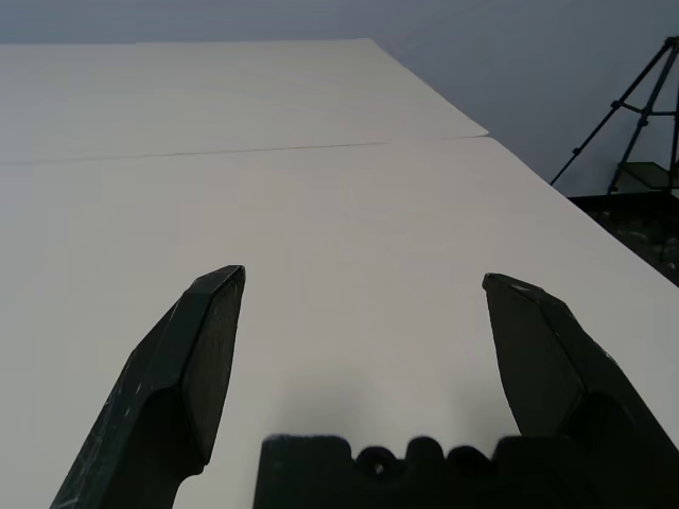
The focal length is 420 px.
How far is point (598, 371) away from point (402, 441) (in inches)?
3.98

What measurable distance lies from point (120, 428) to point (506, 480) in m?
0.06

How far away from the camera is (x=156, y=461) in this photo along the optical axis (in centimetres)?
6.5

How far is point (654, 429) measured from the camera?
66 mm

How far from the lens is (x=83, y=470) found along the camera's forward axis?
5.4cm

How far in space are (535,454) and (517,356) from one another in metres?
0.04

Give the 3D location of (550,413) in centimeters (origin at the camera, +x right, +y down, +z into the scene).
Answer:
(4.4, 3.2, 8.4)

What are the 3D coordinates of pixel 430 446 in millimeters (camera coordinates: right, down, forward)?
(15, 29, 63)

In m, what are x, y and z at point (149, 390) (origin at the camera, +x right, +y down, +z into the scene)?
(-0.028, 0.021, 0.064)

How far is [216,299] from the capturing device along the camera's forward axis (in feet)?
0.29

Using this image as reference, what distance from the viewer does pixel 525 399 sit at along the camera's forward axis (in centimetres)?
9.5

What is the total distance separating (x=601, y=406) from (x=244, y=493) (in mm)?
125

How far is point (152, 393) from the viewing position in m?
0.06

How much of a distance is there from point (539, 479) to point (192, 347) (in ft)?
0.19

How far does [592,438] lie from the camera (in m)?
0.07

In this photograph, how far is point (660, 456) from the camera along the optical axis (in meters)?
0.06

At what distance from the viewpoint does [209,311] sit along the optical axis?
8.3 centimetres
